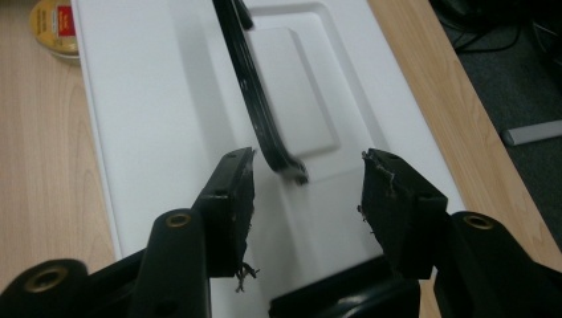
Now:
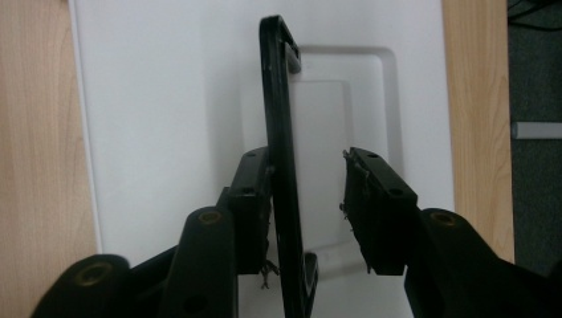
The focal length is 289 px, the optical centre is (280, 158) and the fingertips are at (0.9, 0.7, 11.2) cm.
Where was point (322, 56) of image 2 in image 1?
[269, 16]
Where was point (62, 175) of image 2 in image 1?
[73, 207]
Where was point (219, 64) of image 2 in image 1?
[187, 26]
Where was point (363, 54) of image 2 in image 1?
[303, 12]
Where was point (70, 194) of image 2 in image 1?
[81, 224]
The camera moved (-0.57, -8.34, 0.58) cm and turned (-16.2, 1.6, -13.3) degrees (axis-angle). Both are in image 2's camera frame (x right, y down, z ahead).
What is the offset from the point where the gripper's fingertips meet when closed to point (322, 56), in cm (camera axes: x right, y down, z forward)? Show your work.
Same point in image 1: (269, 16)
Lens distortion: small
With the camera's turn undone = (269, 16) rotated by (16.2, -1.6, 13.3) degrees = (309, -104)
Parallax in y = -104 − 56 = -160 px
Pixels from centre = -104 − 158 = -262 px
Depth = (focal length × move down − pixels from centre × move ahead) / parallax = (289 × (-8.34) − (-262) × 0.58) / (-160) = (-2410.26 − (-151.96)) / (-160) = -2258.3 / (-160) = 14.1 cm
Right of the camera = (x − centre x) × depth / focal length = (322 − 280) × 14.1 / 289 = 2.0 cm
Down from the camera = (y − centre y) × depth / focal length = (56 − 158) × 14.1 / 289 = -5.0 cm
Offset = (right, down, depth) − fingertips = (2.0, -5.0, 14.1) − (0.9, 0.7, 11.2) = (1.1, -5.7, 2.9) cm
If I closed now, would that point be between the fingertips? no
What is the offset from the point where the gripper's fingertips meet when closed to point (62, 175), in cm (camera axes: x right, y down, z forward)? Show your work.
Same point in image 1: (73, 207)
Lens distortion: small
With the camera's turn undone = (73, 207) rotated by (16.2, -1.6, 13.3) degrees = (61, 74)
Parallax in y = 74 − 175 = -101 px
Pixels from centre = 74 − 158 = -84 px
Depth = (focal length × move down − pixels from centre × move ahead) / parallax = (289 × (-8.34) − (-84) × 0.58) / (-101) = (-2410.26 − (-48.72)) / (-101) = -2361.54 / (-101) = 23.4 cm
Right of the camera ≈ -17.8 cm
Down from the camera ≈ 1.4 cm
Offset = (right, down, depth) − fingertips = (-17.8, 1.4, 23.4) − (0.9, 0.7, 11.2) = (-18.7, 0.7, 12.2) cm
If I closed now, would that point be between the fingertips? no
